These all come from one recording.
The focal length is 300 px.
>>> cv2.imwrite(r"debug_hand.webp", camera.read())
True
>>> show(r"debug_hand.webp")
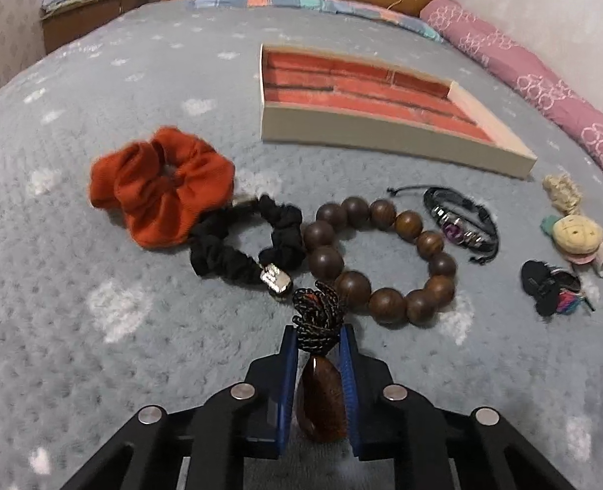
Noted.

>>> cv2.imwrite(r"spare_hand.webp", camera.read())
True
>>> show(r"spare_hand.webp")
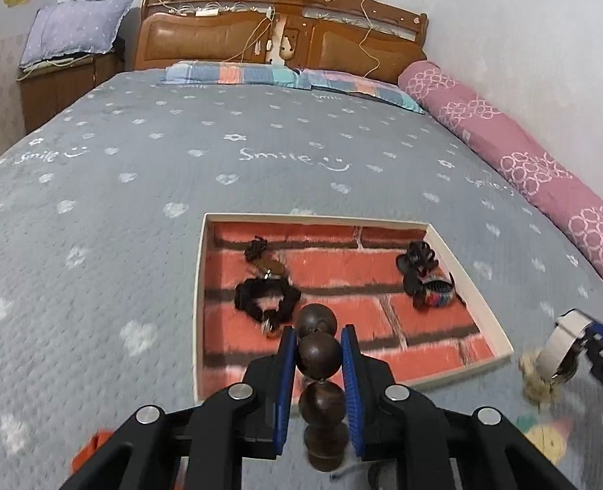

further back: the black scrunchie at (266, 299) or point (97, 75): point (97, 75)
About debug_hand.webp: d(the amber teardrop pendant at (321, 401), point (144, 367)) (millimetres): 81
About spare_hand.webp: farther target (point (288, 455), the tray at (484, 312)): tray at (484, 312)
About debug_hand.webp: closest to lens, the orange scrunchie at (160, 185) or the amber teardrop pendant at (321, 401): amber teardrop pendant
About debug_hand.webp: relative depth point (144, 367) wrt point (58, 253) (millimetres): -28
